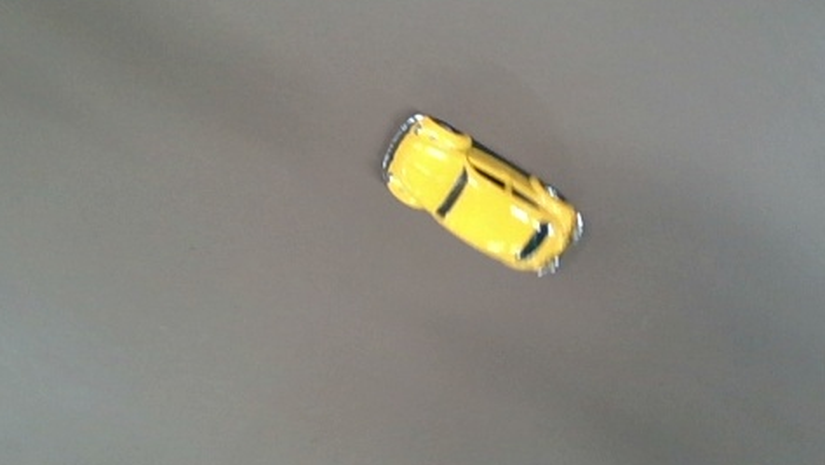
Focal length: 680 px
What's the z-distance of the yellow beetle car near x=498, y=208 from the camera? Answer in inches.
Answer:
The yellow beetle car near x=498, y=208 sits about 13.5 inches away.
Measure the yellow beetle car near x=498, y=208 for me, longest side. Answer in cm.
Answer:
around 11.3 centimetres
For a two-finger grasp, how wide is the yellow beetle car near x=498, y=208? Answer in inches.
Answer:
It measures about 1.9 inches.
